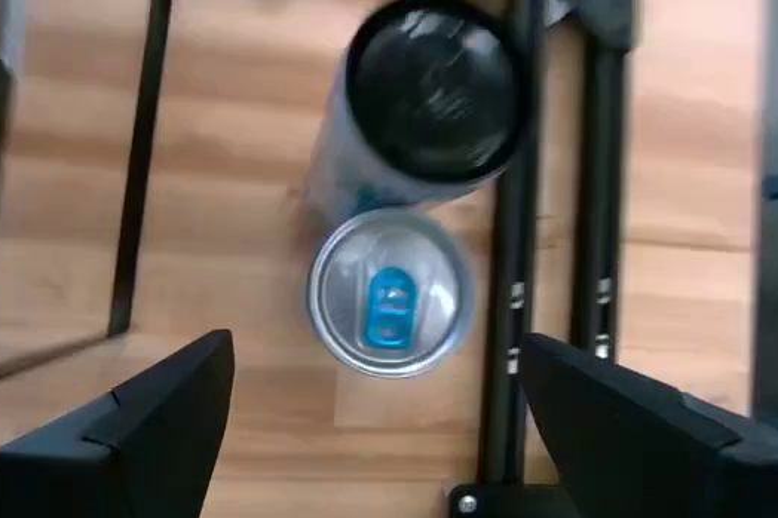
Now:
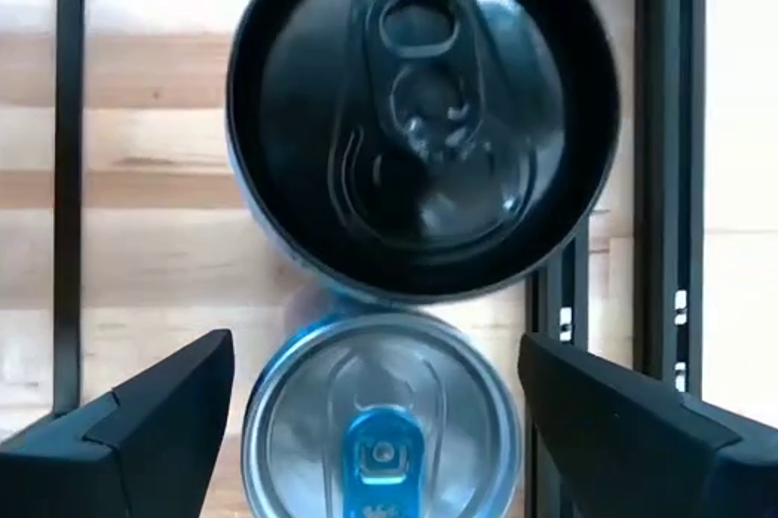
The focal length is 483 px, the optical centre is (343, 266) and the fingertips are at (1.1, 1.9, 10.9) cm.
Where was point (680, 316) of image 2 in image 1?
[604, 298]
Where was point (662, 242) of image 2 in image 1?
[593, 243]
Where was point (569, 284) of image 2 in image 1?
[522, 264]
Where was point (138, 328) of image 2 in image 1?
[181, 273]
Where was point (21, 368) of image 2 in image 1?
[85, 296]
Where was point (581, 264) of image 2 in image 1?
[531, 253]
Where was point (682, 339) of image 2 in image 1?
[605, 314]
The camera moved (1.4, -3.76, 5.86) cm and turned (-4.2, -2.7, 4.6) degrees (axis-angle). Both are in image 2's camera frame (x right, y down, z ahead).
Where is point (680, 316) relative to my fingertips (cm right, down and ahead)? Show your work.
Same point in image 1: (604, 298)
Lens distortion: small
With the camera's turn undone = (604, 298) rotated by (4.2, 2.7, -4.6) degrees = (634, 240)
Parallax in y = 240 - 316 = -76 px
Pixels from centre = 240 - 266 = -26 px
Depth = (focal length * move down - pixels from centre * move ahead) / parallax = (483 * (-3.76) - (-26) * 5.86) / (-76) = (-1816.08 - (-152.36)) / (-76) = -1663.72 / (-76) = 21.9 cm
Right of the camera ≈ 15.4 cm
Down from the camera ≈ 2.3 cm
Offset = (right, down, depth) - fingertips = (15.4, 2.3, 21.9) - (1.1, 1.9, 10.9) = (14.3, 0.4, 11.0) cm
Between the fingers? no
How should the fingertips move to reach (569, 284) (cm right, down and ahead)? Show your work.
Same point in image 1: (522, 264)
Lens distortion: small
With the camera's turn undone = (522, 264) rotated by (4.2, 2.7, -4.6) degrees = (547, 213)
Parallax in y = 213 - 284 = -71 px
Pixels from centre = 213 - 266 = -53 px
Depth = (focal length * move down - pixels from centre * move ahead) / parallax = (483 * (-3.76) - (-53) * 5.86) / (-71) = (-1816.08 - (-310.58)) / (-71) = -1505.5 / (-71) = 21.2 cm
Right of the camera = (x - centre x) * depth / focal length = (569 - 343) * 21.2 / 483 = 9.9 cm
Down from the camera = (y - centre y) * depth / focal length = (284 - 266) * 21.2 / 483 = 0.8 cm
Offset = (right, down, depth) - fingertips = (9.9, 0.8, 21.2) - (1.1, 1.9, 10.9) = (8.8, -1.1, 10.3) cm
Between the fingers? no
